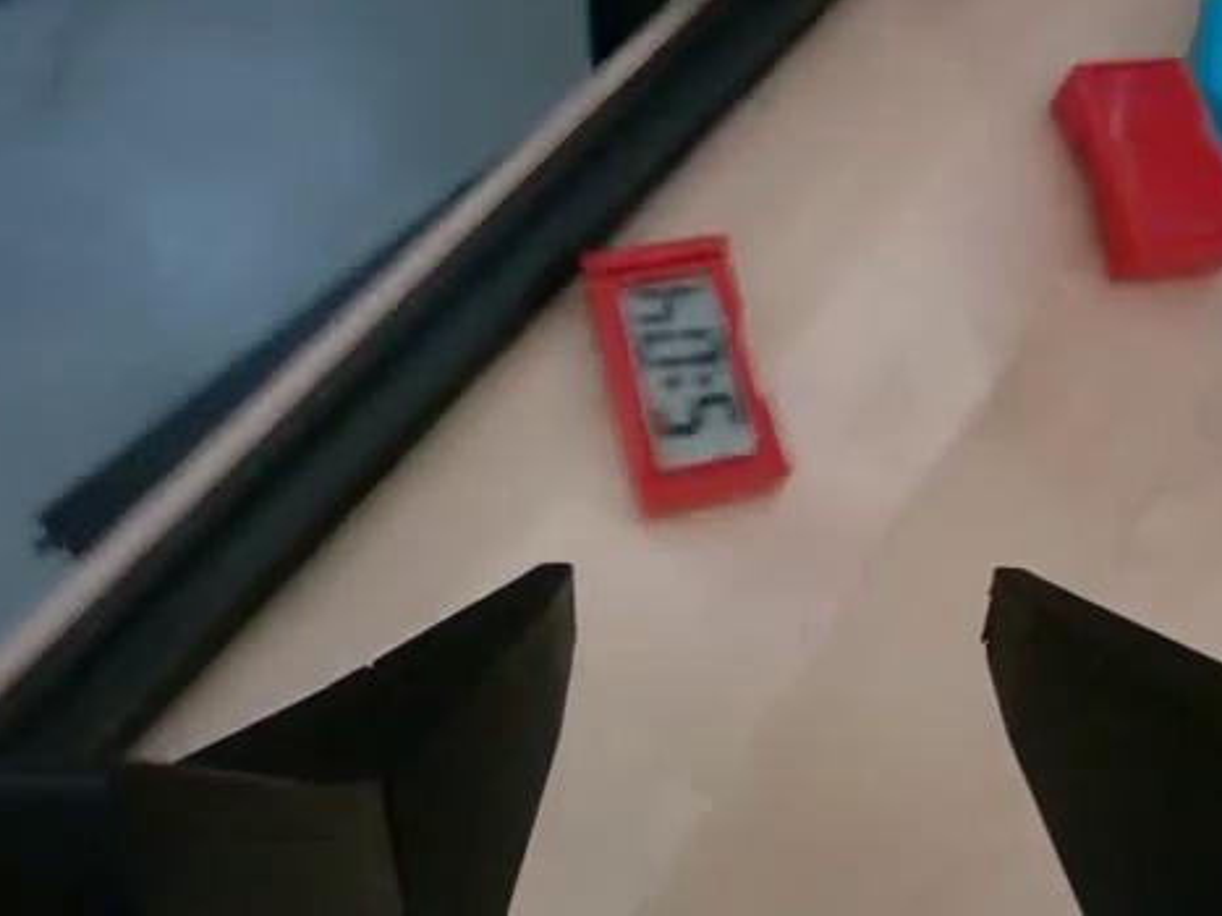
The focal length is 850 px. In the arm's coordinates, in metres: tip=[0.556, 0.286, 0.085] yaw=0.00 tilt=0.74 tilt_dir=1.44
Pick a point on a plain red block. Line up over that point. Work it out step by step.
Plain red block: at (1155, 168)
Going straight down, the gripper lands at: (706, 678)
Offset right in the picture ~ 0.118 m
Offset up in the picture ~ 0.129 m
Picture right, in the arm's axes = (cos(yaw), sin(yaw)) = (cos(0.00), sin(0.00)) = (1.000, 0.000)
Picture up, in the arm's axes = (-sin(yaw), cos(yaw)) = (0.000, 1.000)
Move = offset right * picture right + offset up * picture up = 0.118 * (1.000, 0.000) + 0.129 * (0.000, 1.000) = (0.118, 0.129) m
Goal = tip + move = (0.556, 0.286) + (0.118, 0.129) = (0.674, 0.415) m
Distance to move = sqrt(0.118**2 + 0.129**2) = 0.175 m
Lined up to begin with (within 0.02 m)? 0.175 >= 0.02, so no
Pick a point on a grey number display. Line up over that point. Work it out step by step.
Grey number display: at (684, 375)
Going straight down, the gripper lands at: (706, 678)
Offset right in the picture ~ -0.006 m
Offset up in the picture ~ 0.065 m
Picture right, in the arm's axes = (cos(yaw), sin(yaw)) = (cos(0.00), sin(0.00)) = (1.000, 0.000)
Picture up, in the arm's axes = (-sin(yaw), cos(yaw)) = (0.000, 1.000)
Move = offset right * picture right + offset up * picture up = -0.006 * (1.000, 0.000) + 0.065 * (0.000, 1.000) = (-0.006, 0.065) m
Goal = tip + move = (0.556, 0.286) + (-0.006, 0.065) = (0.550, 0.351) m
Distance to move = sqrt((-0.006)**2 + 0.065**2) = 0.065 m
Lined up to begin with (within 0.02 m)? 0.065 >= 0.02, so no
